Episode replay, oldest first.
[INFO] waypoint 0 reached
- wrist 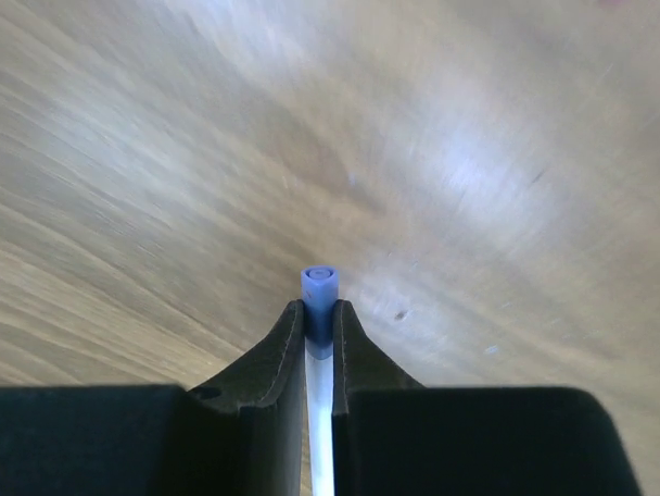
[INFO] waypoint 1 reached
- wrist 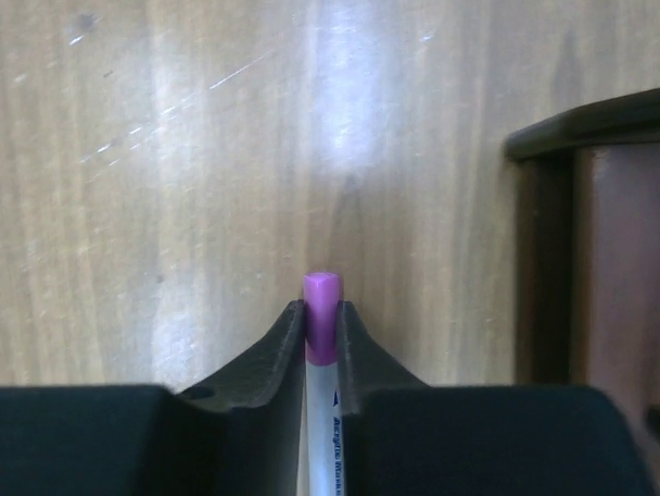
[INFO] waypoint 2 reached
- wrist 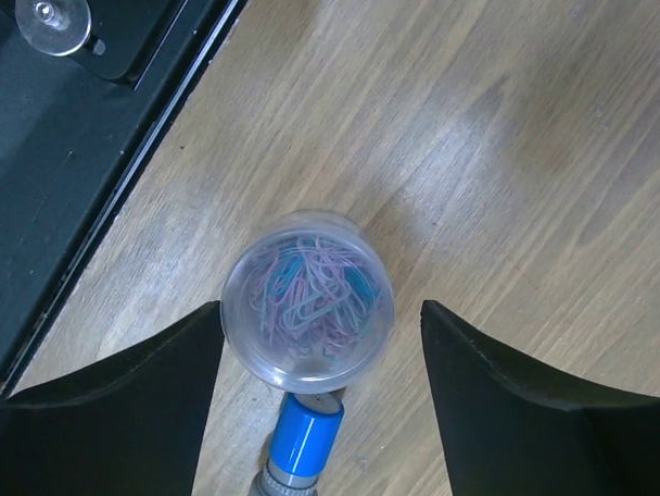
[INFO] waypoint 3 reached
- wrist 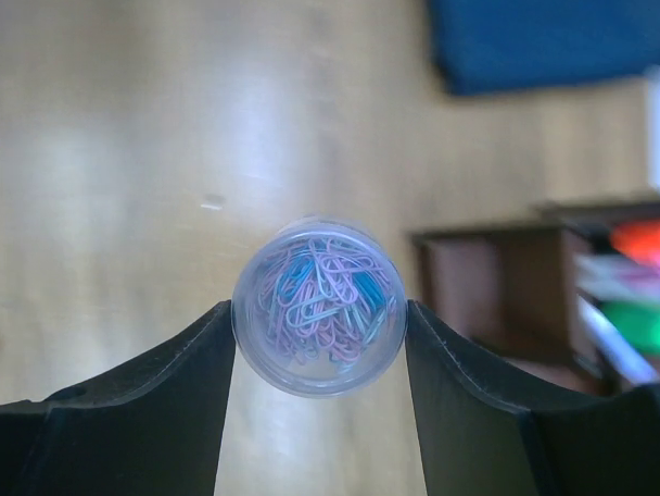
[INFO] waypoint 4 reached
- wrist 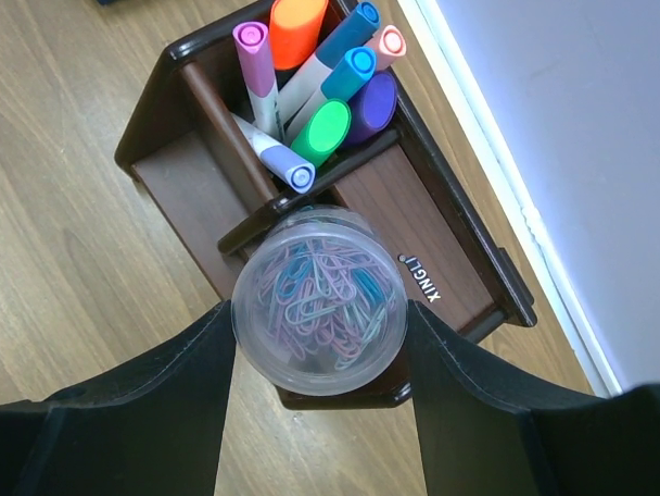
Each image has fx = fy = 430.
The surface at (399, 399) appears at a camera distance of 19.4 centimeters.
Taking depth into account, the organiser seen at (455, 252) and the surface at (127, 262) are 21.6 centimeters apart.
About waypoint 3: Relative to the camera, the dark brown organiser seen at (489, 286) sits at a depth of 30.6 centimeters.
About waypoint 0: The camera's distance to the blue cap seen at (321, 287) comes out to 14.0 centimeters.
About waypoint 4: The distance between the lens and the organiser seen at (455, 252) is 20.6 centimeters.
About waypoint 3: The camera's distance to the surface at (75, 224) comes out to 29.5 centimeters.
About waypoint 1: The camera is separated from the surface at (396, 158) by 14.6 centimeters.
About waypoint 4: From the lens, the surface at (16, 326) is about 27.2 centimeters away.
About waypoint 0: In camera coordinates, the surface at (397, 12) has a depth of 14.3 centimeters.
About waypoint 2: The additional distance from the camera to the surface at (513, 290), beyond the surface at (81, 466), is 12.6 centimeters.
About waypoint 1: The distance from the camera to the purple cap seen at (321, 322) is 14.1 centimeters.
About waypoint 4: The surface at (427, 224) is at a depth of 20.4 centimeters.
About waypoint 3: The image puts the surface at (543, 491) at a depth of 5.0 centimeters.
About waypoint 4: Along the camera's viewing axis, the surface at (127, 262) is 29.1 centimeters out.
